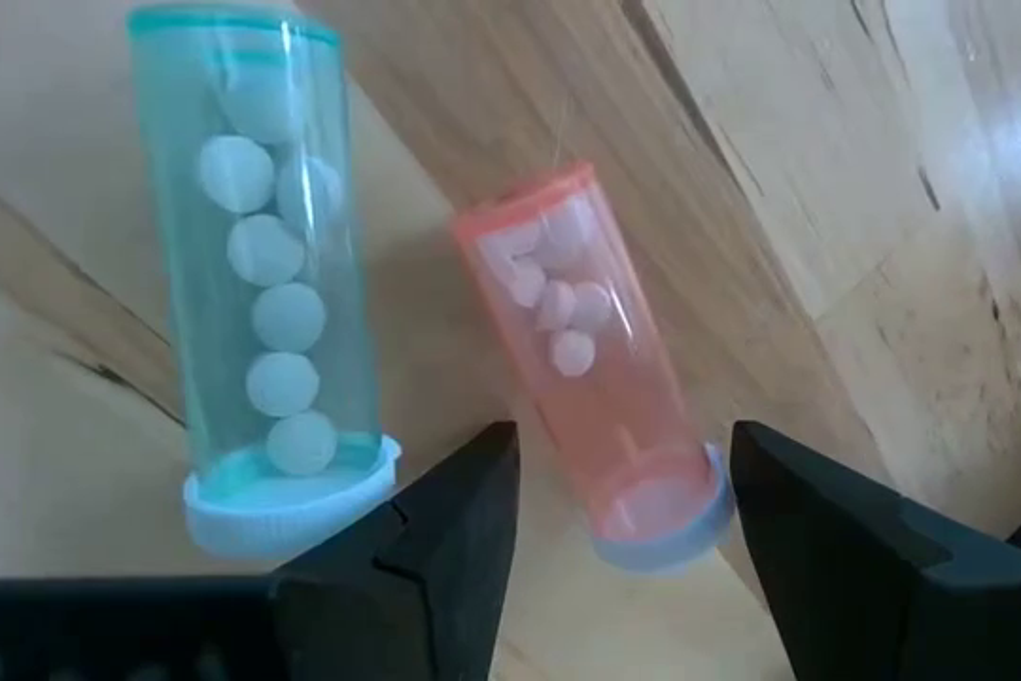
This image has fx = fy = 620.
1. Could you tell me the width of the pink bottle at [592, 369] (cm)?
2.4
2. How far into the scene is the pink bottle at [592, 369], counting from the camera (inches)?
3.9
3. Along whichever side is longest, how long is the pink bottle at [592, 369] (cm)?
6.4
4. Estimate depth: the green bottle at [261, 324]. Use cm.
8.6
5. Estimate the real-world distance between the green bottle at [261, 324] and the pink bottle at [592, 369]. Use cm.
4.9
